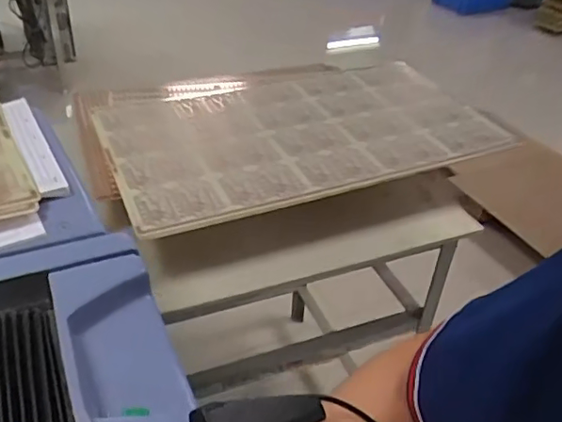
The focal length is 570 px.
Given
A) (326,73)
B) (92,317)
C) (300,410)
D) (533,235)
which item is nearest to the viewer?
(300,410)

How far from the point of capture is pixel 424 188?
948 millimetres

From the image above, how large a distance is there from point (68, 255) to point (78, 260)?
12 mm

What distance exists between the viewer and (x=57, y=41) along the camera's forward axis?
2513mm

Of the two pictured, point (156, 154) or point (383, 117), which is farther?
point (383, 117)

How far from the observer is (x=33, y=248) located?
1.587ft

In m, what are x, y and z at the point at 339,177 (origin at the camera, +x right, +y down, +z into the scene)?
(0.083, -0.048, 0.825)

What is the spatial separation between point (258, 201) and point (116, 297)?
34.7 cm

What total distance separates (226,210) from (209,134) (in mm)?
179

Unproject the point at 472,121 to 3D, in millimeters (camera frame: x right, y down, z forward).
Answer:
(323, -152, 985)

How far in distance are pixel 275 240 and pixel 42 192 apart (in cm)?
36.3

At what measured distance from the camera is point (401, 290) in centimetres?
107.2

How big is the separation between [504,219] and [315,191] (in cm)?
140.0

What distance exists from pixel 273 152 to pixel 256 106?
12.8 cm

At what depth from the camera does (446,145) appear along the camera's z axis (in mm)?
923

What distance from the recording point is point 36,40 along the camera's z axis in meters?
2.439

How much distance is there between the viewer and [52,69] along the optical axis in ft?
8.316

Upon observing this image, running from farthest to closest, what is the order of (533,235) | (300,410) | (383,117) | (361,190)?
(533,235)
(383,117)
(361,190)
(300,410)

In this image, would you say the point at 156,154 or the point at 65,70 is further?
the point at 65,70

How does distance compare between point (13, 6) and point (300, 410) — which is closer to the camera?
point (300, 410)

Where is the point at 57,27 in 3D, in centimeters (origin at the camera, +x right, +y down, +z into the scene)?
(-97.1, -79.7, 246.9)

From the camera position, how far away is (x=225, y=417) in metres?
0.287

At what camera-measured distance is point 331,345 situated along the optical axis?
97.2 centimetres
